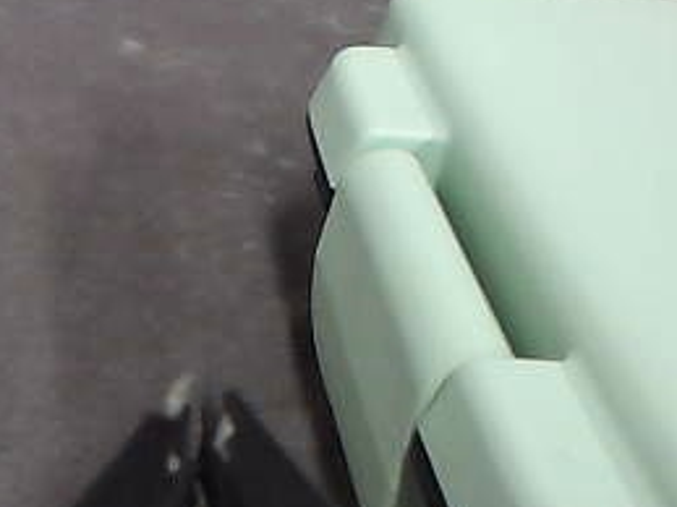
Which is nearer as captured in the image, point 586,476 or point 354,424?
point 586,476

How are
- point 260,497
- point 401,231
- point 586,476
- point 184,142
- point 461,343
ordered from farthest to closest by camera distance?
point 184,142 > point 401,231 > point 461,343 > point 586,476 > point 260,497

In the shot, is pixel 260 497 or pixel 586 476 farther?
pixel 586 476

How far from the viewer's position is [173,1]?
505mm

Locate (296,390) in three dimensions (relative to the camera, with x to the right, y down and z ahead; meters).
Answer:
(-0.011, 0.036, 0.320)

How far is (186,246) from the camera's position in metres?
0.362

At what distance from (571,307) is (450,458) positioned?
38 millimetres

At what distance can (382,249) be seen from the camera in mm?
262

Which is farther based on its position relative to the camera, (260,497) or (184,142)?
(184,142)

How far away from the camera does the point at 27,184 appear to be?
0.369 meters

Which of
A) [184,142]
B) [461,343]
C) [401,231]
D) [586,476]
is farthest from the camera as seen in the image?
[184,142]

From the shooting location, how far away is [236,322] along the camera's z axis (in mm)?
338

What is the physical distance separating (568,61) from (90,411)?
0.152 m

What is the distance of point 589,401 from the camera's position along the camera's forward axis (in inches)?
8.53

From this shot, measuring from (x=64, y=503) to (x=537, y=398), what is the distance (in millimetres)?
117

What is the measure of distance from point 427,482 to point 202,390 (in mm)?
94

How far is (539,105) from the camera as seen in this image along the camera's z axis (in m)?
0.290

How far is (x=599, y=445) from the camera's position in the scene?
0.209 m

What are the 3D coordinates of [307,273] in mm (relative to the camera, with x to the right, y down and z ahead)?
(-10, 6, 364)

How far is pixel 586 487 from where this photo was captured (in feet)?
0.659

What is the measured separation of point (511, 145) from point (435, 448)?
3.19 inches

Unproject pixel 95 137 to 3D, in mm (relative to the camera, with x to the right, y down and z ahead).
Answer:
(-83, -40, 401)
